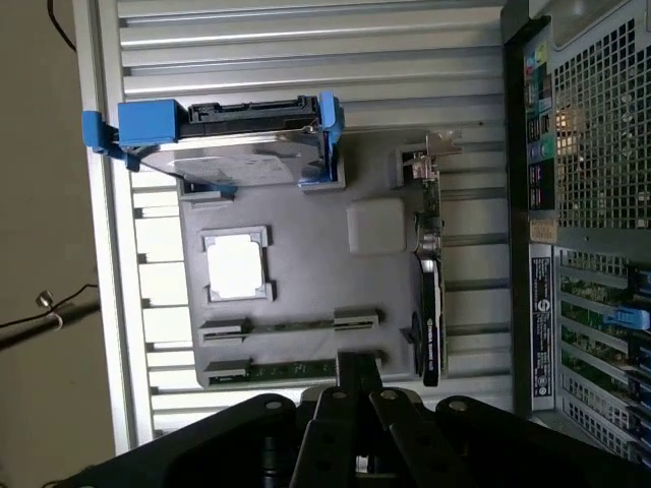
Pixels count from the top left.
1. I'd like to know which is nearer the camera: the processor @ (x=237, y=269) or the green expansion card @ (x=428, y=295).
green expansion card
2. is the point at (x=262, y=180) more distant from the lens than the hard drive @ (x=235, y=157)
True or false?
true
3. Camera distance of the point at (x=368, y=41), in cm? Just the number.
33.6
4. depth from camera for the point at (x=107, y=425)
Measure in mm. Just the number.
1252
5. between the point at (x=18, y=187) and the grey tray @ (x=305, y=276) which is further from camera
point at (x=18, y=187)
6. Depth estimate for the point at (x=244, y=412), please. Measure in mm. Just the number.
98
